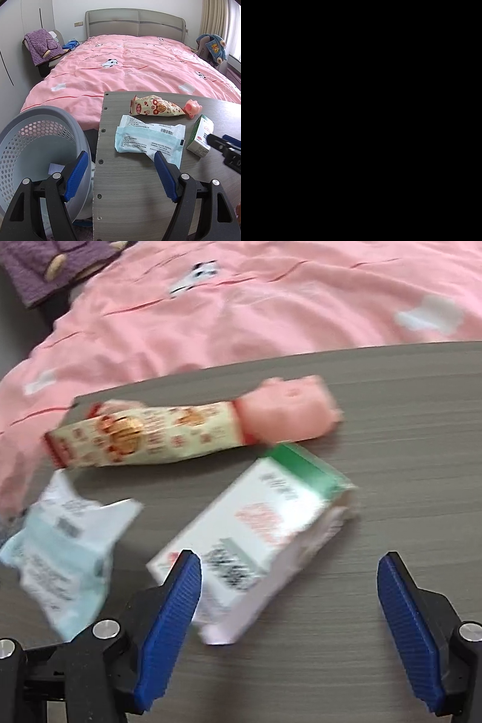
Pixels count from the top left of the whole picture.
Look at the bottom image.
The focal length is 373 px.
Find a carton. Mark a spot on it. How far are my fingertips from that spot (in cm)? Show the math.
Where the fingertips would meet: at (293, 566), depth ~ 12.9 cm
Carton: at (252, 538), depth ~ 13.7 cm
Ahead = object depth - fingertip depth = 13.7 - 12.9 = 0.8 cm
Right of the fingertips ~ -1.5 cm
Down from the fingertips ~ -0.9 cm
Total distance = sqrt(ahead**2 + right**2 + down**2) = sqrt(0.8**2 + (-1.5)**2 + (-0.9)**2) = 1.9 cm
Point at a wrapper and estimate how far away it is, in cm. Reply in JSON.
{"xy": [64, 555], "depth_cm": 14.3}
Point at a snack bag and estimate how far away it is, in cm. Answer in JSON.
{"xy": [143, 434], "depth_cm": 19.1}
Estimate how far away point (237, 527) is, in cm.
14.0
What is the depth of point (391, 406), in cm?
20.0
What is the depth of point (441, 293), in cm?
35.9
